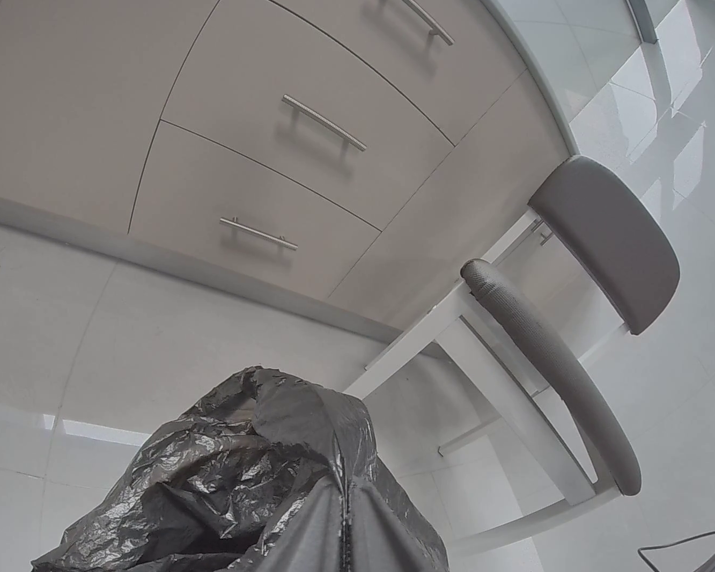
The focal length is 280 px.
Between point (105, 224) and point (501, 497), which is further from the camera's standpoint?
point (501, 497)

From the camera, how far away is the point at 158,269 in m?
0.55

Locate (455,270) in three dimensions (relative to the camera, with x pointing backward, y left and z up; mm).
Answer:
(-743, -264, 47)

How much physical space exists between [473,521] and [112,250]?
3.725 feet

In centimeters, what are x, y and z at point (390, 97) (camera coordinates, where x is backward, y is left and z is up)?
(-41.7, -5.5, 30.7)

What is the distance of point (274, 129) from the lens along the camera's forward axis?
405 millimetres

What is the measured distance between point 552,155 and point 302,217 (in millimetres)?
584

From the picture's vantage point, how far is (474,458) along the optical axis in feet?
2.59

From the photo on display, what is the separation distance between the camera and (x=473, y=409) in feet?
3.36

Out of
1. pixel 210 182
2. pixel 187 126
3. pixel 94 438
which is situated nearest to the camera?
pixel 94 438

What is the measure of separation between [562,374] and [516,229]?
1.377 feet

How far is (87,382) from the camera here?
29.4 cm

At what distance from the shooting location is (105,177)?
0.35 m

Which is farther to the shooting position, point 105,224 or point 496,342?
point 105,224

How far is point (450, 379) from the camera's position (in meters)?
1.09

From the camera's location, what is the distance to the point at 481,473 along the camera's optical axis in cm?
75.0

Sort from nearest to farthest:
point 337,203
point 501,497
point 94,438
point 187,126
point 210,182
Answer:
point 94,438 → point 187,126 → point 210,182 → point 337,203 → point 501,497

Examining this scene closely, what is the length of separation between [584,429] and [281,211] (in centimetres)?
55.3

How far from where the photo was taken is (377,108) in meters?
0.43

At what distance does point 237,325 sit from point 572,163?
81.4 centimetres

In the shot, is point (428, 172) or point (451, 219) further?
point (451, 219)

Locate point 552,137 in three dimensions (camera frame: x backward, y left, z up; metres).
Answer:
(-0.525, -0.431, 0.346)

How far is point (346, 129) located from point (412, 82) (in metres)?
0.13
